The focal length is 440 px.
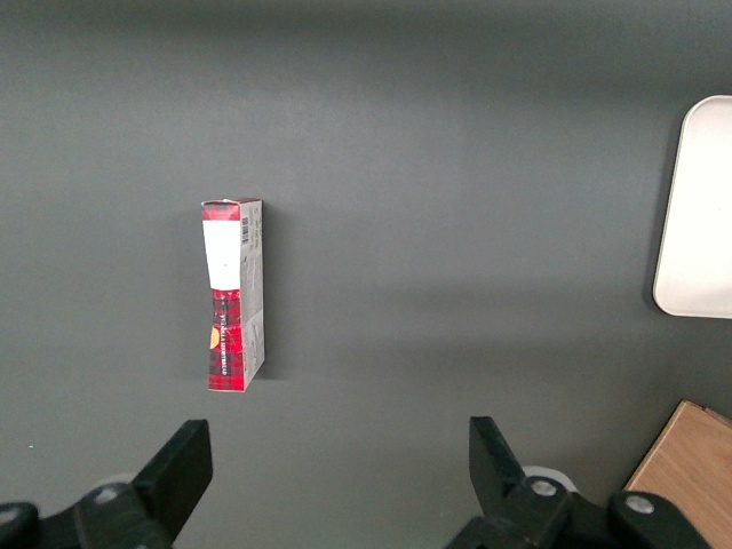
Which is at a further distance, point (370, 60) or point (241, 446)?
point (241, 446)

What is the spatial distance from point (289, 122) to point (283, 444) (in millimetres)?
407

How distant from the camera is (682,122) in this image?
1.678 feet

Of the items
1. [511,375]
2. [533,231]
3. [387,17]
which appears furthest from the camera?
[511,375]

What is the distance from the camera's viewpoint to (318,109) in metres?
0.506

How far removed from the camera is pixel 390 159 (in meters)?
0.518

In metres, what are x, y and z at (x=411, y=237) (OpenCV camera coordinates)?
(0.051, -0.052, 0.536)

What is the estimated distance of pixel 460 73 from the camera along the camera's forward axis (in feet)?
1.636

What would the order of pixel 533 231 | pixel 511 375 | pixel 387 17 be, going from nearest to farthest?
1. pixel 387 17
2. pixel 533 231
3. pixel 511 375

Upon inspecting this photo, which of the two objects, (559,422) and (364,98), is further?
(559,422)

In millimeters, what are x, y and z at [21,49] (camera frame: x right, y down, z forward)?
(-385, -255, 490)

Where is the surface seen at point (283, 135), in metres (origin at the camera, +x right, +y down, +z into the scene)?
(-0.100, -0.168, 0.512)

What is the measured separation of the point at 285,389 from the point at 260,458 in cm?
10.5

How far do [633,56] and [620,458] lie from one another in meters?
0.505

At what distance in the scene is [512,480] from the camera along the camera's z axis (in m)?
0.103

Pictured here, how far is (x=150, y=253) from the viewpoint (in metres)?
0.536

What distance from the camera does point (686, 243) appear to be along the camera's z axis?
1.759 feet

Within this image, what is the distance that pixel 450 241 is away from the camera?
0.537m

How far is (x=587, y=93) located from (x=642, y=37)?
0.082m

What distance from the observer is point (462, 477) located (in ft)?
2.017

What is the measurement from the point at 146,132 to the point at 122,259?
15.4cm

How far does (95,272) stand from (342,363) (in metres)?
0.323
